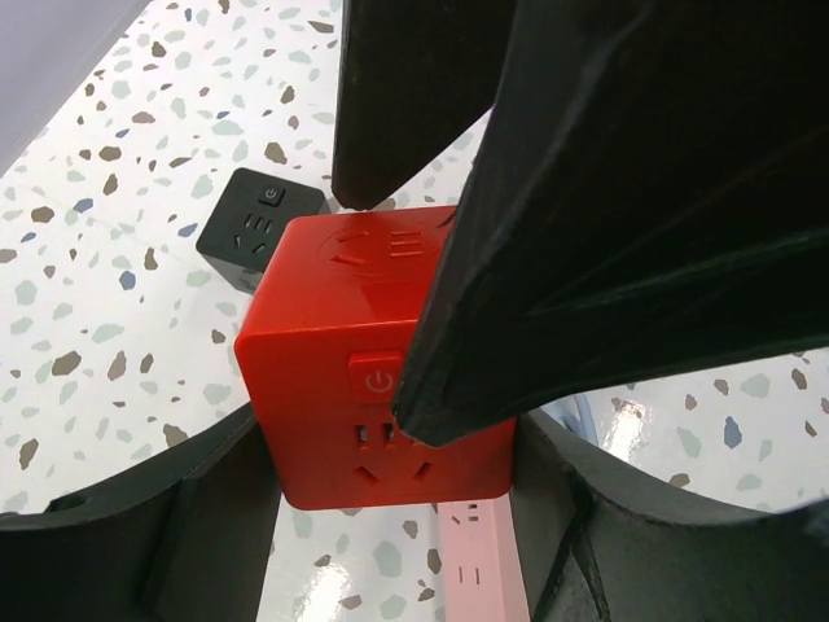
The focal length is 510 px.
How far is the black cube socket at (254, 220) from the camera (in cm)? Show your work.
True size ≈ 6.5 cm
Opposite edges: (212, 264), (291, 182)
Size in pixels = sqrt((291 - 212)^2 + (264 - 182)^2) = 114 px
Distance = focal length * true size / size in pixels = 510 * 6.5 / 114 = 29.1 cm
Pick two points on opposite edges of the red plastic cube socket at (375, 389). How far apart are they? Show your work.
True size ≈ 8.2 cm
Opposite edges: (326, 215), (408, 503)
Size in pixels = sqrt((408 - 326)^2 + (503 - 215)^2) = 299 px
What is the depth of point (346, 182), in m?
0.14
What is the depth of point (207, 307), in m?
0.36
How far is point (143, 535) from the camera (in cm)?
6.7
